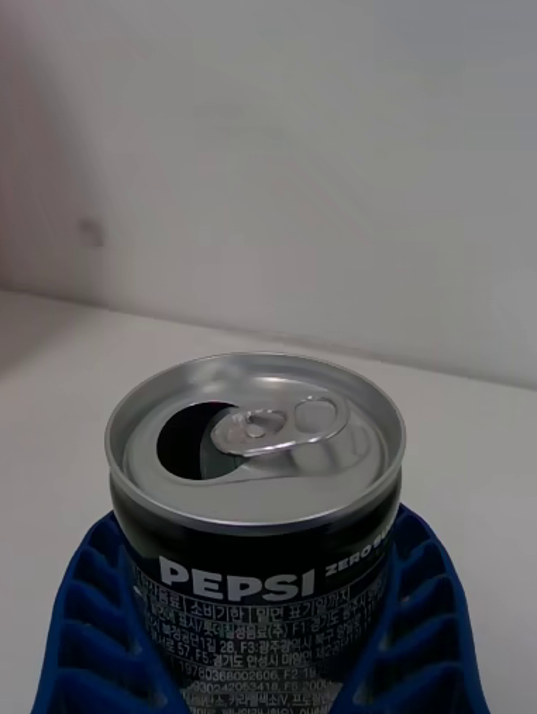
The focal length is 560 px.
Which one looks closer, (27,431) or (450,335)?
(27,431)

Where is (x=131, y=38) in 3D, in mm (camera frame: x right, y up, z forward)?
(-68, 159, 267)

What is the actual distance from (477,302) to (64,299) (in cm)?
25.7

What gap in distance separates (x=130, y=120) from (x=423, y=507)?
0.800ft

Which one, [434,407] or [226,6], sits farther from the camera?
[434,407]

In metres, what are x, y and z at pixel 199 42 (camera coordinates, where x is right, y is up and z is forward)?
(-0.034, 0.154, 0.262)

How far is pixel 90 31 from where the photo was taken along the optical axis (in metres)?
0.27

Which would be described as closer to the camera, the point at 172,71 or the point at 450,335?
the point at 172,71

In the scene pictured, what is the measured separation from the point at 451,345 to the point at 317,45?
0.590ft

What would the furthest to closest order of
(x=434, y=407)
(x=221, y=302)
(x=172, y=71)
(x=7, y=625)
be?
1. (x=221, y=302)
2. (x=434, y=407)
3. (x=172, y=71)
4. (x=7, y=625)

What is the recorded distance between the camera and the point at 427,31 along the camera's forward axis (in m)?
0.24

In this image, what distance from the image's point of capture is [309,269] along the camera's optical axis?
32.0 centimetres

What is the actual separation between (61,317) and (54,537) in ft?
0.54

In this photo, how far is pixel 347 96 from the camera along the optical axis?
26.5 centimetres

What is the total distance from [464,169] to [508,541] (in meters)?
0.18

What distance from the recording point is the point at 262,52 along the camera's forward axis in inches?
10.26

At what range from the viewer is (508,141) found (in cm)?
26.4

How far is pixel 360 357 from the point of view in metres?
0.34

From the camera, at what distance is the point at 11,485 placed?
236mm

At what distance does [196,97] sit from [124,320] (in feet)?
0.46

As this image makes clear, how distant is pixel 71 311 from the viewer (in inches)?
13.78

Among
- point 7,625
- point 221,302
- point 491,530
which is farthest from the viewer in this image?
point 221,302

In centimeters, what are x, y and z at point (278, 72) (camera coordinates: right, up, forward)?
(0.5, 13.9, 26.4)
